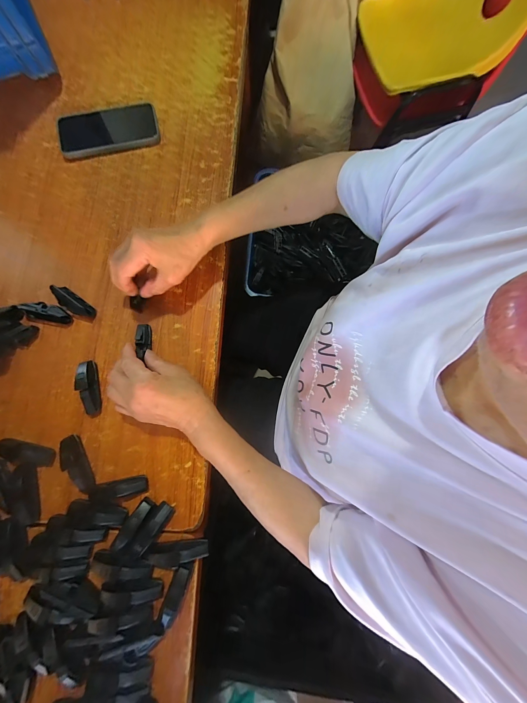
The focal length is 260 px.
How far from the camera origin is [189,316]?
0.389 metres

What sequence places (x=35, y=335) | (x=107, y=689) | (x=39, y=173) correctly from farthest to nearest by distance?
(x=39, y=173)
(x=35, y=335)
(x=107, y=689)

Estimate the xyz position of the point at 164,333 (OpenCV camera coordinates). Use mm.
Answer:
(-146, -27, 385)

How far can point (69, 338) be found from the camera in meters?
0.383

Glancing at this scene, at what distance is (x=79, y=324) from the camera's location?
0.387 meters

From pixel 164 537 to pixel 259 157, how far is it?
1202 millimetres

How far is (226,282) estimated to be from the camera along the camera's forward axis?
0.404m

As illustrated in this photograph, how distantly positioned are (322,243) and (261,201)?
0.576 m

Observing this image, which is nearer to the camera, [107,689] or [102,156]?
[107,689]

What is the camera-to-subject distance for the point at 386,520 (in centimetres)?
20.4

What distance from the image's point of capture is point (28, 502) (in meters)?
0.338

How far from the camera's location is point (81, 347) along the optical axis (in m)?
0.382

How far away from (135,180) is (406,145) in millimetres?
402

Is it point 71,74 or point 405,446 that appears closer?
point 405,446

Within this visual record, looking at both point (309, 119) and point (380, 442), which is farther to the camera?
point (309, 119)

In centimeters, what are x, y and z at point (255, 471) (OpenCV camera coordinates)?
(-1.0, 14.7, 32.0)

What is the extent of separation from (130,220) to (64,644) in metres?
0.562

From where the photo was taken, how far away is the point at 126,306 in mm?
392

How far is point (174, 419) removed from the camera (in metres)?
0.321

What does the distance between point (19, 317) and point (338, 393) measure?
0.461 meters

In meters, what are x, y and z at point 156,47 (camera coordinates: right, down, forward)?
(-0.195, -0.554, 0.473)

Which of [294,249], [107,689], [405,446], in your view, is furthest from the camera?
[294,249]

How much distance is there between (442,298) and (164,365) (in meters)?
0.311
